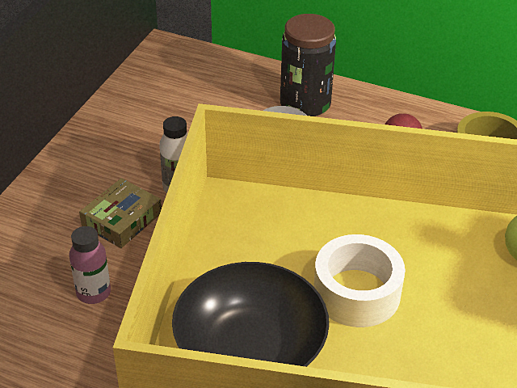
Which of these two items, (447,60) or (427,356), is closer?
(427,356)

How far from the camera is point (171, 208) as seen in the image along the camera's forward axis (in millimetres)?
1077

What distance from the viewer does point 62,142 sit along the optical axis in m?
1.340

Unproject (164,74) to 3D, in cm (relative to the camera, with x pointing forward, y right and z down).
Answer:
(146.3, -14.7, -18.6)

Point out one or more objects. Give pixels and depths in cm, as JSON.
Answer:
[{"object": "bowl", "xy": [252, 314], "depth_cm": 110.4}, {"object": "box", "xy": [121, 212], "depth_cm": 119.9}]

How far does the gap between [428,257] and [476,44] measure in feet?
1.938

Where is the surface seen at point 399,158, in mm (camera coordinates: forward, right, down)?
(1207, 181, -46)

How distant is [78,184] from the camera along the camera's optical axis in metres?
1.276

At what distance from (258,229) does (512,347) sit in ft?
1.143

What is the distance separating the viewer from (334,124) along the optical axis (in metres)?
1.187

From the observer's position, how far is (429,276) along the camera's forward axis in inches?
45.54

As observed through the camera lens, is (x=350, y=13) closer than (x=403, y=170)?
No

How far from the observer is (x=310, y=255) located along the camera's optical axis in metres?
1.181

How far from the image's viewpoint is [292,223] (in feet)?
4.009

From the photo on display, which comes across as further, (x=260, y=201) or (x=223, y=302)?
(x=260, y=201)

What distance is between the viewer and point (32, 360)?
1.061 m

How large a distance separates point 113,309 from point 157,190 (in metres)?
0.212

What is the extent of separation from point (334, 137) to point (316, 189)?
95 mm
